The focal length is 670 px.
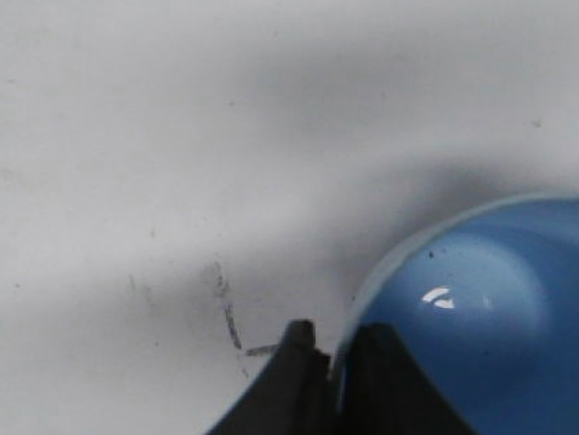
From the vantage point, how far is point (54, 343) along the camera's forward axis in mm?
196

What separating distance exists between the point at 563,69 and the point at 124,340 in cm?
14.1

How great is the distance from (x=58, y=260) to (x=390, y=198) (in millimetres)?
93

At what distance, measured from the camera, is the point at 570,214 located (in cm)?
16.3

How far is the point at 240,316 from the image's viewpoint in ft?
0.629

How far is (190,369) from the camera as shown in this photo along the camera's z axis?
19.5 cm

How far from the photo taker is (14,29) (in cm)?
18.6

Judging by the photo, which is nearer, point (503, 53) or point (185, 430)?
point (503, 53)

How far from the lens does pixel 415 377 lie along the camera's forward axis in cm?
10.0

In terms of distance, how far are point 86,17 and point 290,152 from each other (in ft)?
0.208

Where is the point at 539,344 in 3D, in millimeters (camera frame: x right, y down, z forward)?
(69, 35, 181)

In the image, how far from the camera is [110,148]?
0.616 feet

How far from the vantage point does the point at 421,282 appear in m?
0.184

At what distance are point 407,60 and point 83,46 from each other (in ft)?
0.281

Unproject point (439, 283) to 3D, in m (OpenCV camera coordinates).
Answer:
(0.041, 0.018, 0.184)

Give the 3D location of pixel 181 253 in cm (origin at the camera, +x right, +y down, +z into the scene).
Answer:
(-3.0, 1.0, 19.0)

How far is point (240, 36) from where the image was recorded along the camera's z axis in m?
0.182

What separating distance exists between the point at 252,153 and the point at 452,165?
0.055 meters

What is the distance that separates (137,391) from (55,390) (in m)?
0.023
